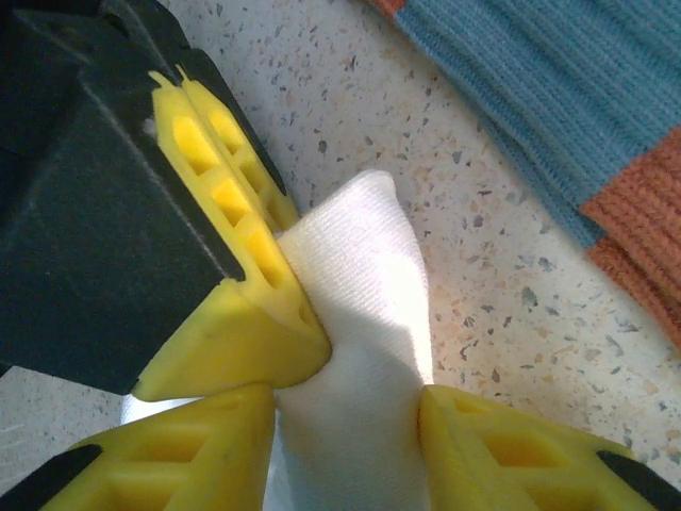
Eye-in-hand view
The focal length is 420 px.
> nearer the camera? the point at 367,68 or the point at 282,355
The point at 282,355.
> Need depth of the point at 476,331 from the camera.
10.0 cm.
> Measure the straight-line distance from the point at 367,68 to the point at 651,429.
10.6 cm.
> Work out whether the point at 651,429 or the point at 405,213 is the more distant one.
The point at 405,213.
> 6 cm: is the point at 359,482 farther than that from the camera?
Yes.
